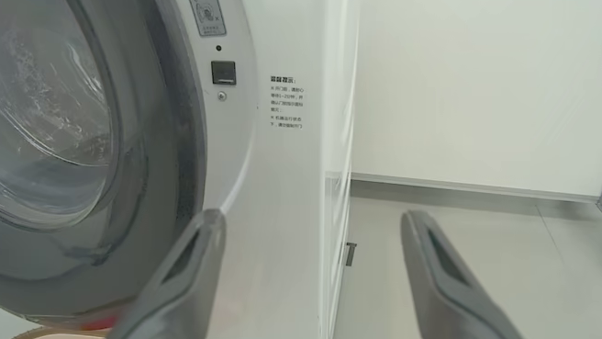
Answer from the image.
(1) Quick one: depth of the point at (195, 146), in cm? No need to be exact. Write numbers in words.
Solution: thirty centimetres
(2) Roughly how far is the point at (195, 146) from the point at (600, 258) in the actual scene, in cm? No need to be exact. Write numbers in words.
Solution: ninety-one centimetres
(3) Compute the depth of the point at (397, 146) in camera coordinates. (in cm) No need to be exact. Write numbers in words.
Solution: one hundred centimetres
